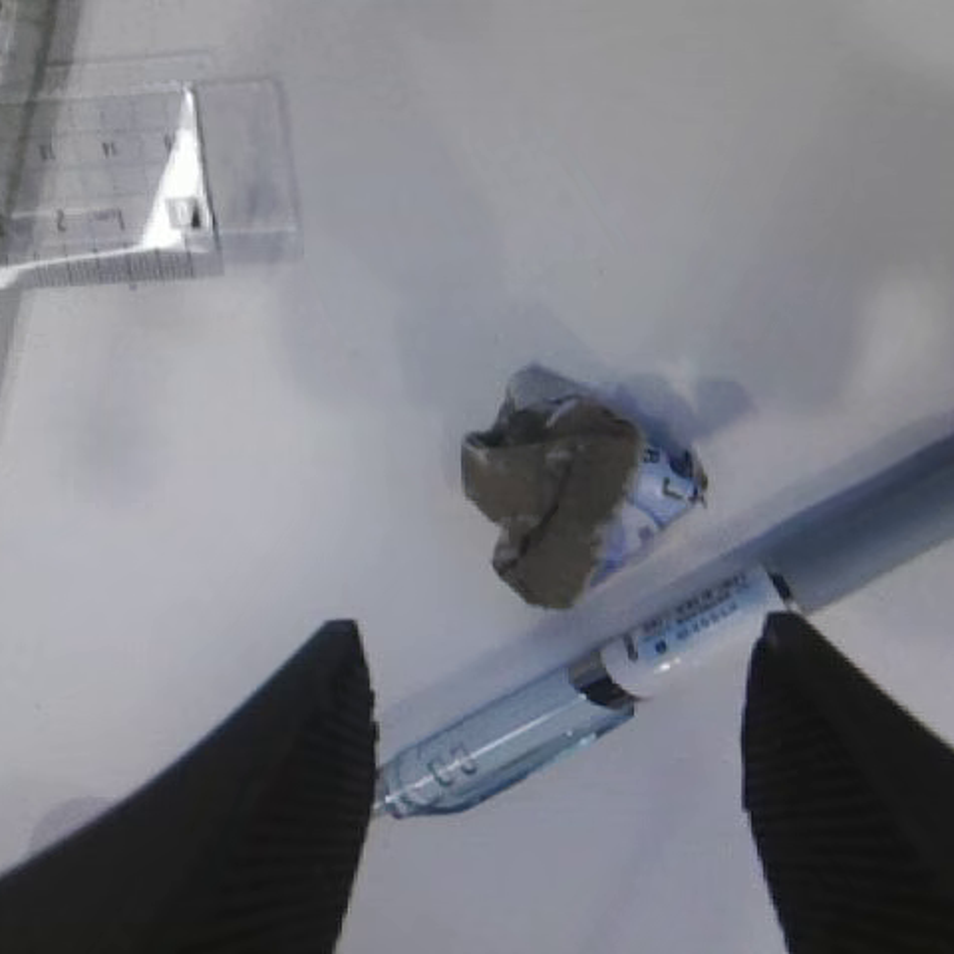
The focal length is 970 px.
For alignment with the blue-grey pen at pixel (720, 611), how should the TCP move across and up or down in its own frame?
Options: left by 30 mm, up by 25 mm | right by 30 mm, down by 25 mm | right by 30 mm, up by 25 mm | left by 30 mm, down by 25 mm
right by 30 mm, down by 25 mm
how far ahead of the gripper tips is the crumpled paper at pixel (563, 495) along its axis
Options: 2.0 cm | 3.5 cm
3.5 cm
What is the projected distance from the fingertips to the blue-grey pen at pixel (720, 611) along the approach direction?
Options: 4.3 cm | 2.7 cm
4.3 cm
